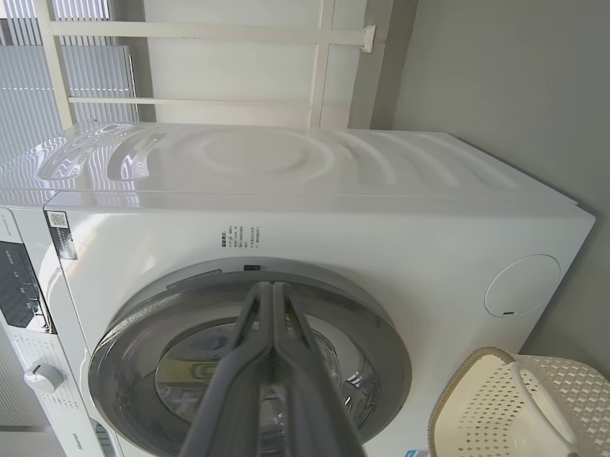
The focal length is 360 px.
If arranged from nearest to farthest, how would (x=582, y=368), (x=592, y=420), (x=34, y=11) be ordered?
(x=592, y=420), (x=582, y=368), (x=34, y=11)

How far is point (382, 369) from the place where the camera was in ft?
1.513

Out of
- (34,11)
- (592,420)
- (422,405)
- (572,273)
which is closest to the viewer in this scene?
(592,420)

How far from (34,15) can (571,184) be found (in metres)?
1.317

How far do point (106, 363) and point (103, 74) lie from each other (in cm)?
93.3

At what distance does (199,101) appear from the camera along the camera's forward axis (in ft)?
3.440

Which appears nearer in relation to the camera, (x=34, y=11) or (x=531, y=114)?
(x=531, y=114)

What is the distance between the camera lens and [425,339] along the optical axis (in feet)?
1.681

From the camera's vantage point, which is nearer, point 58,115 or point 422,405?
point 422,405

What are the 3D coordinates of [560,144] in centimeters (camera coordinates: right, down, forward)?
(35.9, -11.9, 53.4)

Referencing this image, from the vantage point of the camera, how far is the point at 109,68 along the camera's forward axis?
980 millimetres

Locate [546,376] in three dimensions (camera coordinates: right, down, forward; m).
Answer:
(0.268, 0.166, 0.415)

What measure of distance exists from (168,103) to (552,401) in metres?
1.091

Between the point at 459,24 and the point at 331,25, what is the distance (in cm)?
38.3

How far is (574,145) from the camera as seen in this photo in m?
0.512

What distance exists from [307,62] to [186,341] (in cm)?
91.0

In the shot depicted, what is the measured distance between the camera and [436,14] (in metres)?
0.849

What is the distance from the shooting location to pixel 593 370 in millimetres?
436

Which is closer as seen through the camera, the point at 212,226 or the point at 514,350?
the point at 212,226

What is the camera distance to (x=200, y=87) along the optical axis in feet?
3.418

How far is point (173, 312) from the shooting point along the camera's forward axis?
378mm

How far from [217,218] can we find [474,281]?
331 millimetres

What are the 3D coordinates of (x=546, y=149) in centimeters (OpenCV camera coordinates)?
(35.2, -11.6, 55.5)
